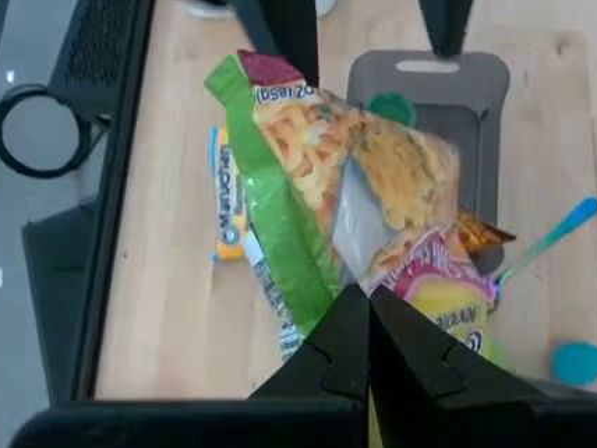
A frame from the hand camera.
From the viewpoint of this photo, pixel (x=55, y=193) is 59.0 in away.
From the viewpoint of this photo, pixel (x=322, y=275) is 4.0 in away.
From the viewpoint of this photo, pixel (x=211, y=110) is 20.0 in away.
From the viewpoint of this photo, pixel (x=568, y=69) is 17.6 in away.
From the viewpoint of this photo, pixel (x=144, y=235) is 19.3 in away.
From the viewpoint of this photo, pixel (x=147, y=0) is 21.3 in away.
